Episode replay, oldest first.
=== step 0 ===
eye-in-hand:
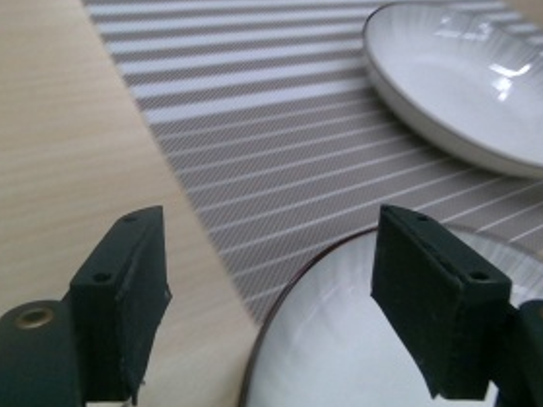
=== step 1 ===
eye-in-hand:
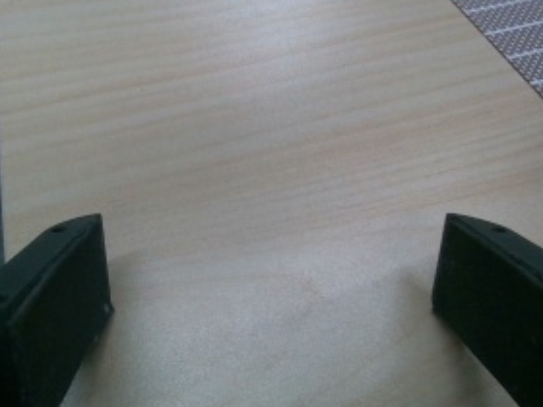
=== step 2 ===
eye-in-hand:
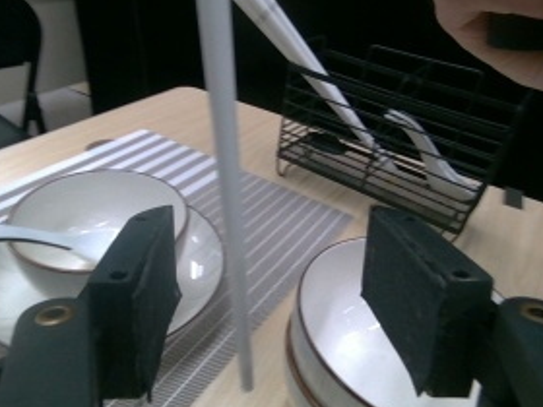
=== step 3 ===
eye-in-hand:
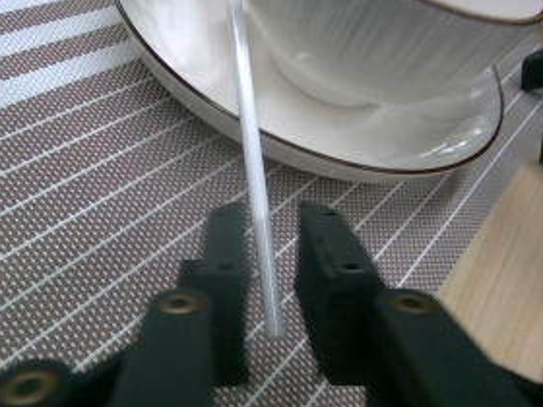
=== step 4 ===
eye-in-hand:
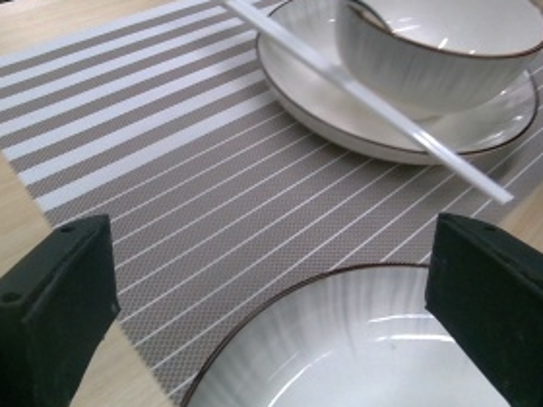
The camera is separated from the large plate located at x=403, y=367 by 17.4 cm.
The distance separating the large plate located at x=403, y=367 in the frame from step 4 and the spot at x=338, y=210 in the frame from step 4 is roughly 9.2 cm.
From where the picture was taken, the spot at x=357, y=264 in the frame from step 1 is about 11.0 cm away.
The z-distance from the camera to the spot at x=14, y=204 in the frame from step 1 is 11.0 cm.
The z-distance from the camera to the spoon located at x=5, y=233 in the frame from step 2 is 23.2 cm.
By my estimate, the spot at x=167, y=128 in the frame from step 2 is 56.1 cm from the camera.
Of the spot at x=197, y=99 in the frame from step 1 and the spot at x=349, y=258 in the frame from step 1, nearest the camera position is the spot at x=349, y=258 in the frame from step 1.
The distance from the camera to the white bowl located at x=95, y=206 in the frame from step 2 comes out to 31.2 cm.
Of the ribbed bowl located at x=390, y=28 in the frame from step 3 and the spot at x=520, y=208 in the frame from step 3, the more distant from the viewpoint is the spot at x=520, y=208 in the frame from step 3.
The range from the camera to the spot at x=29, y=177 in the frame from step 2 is 42.4 cm.
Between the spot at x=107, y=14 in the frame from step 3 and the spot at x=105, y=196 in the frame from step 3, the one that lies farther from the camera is the spot at x=107, y=14 in the frame from step 3.
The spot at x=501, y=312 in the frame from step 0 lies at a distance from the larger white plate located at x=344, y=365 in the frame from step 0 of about 9.9 cm.
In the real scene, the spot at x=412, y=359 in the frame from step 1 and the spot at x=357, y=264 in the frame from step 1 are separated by 2.5 cm, point to point.
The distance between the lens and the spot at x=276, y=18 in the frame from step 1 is 15.7 cm.
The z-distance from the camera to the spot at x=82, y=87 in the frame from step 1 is 13.3 cm.
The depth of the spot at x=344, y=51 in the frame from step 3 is 13.9 cm.
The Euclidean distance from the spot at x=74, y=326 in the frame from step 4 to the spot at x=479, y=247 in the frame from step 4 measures 7.8 cm.
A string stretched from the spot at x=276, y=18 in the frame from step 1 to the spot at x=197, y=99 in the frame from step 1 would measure 4.9 cm.
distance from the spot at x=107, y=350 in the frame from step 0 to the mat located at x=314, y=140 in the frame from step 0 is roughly 21.1 cm
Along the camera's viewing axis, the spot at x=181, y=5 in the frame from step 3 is 19.3 cm out.
